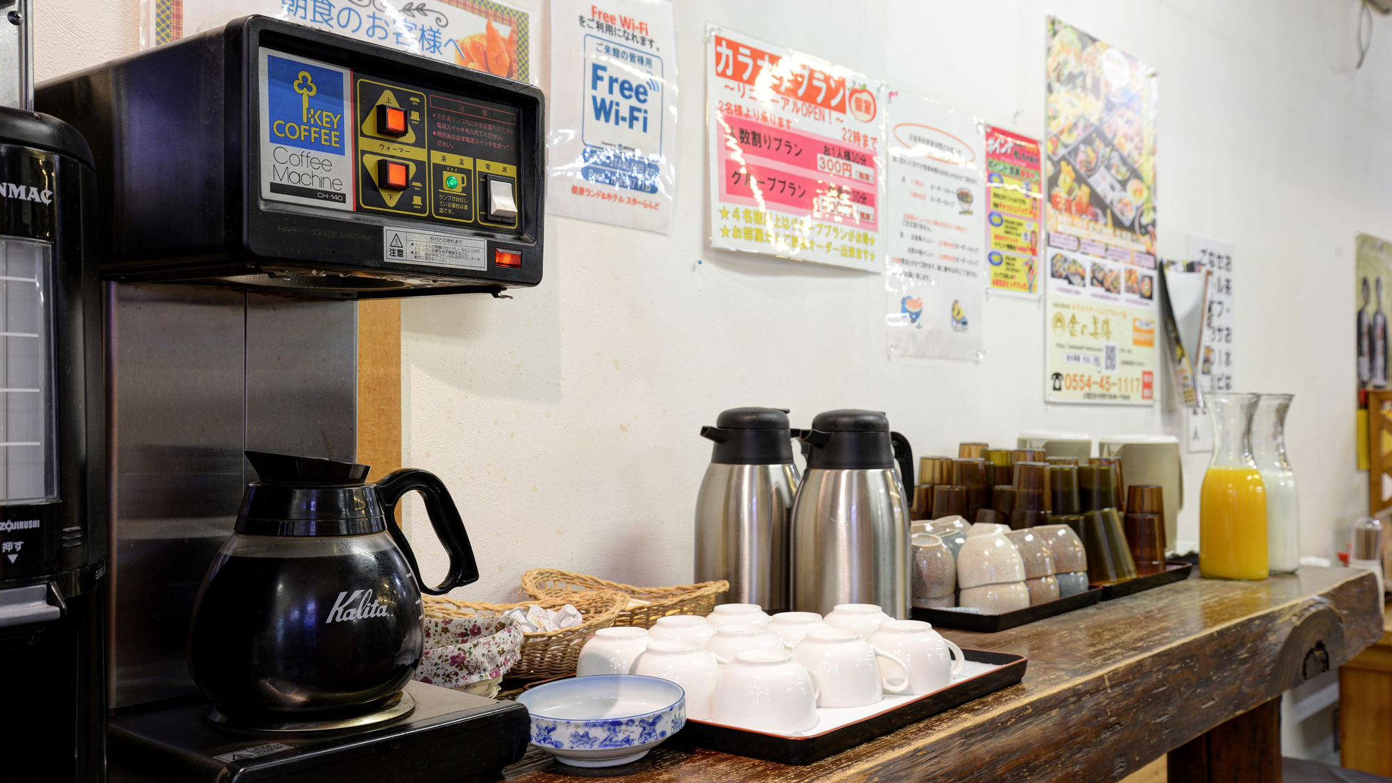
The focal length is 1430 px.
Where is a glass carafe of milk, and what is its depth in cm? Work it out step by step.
Position in the image: (1276, 482)
Opposite edges: (1268, 394), (1286, 573)
Size in pixels = √((1286 - 1268)² + (573 - 394)²) = 180 px
Real size ≈ 27.5 cm
Distance = focal length × real size / size in pixels = 1430 × 27.5 / 180 = 218.5 cm
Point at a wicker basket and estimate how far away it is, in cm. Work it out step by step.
Position in the image: (644, 595)
Opposite edges: (522, 582), (714, 605)
Size in pixels = √((714 - 522)² + (605 - 582)²) = 193 px
Real size ≈ 20.2 cm
Distance = focal length × real size / size in pixels = 1430 × 20.2 / 193 = 149.7 cm
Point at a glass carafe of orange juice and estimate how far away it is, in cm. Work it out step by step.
Position in the image: (1232, 496)
Opposite edges: (1232, 394), (1233, 578)
Size in pixels = √((1233 - 1232)² + (578 - 394)²) = 184 px
Real size ≈ 27.5 cm
Distance = focal length × real size / size in pixels = 1430 × 27.5 / 184 = 213.7 cm
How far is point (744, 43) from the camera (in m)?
1.820
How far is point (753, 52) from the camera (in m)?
1.833
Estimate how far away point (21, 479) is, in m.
0.934
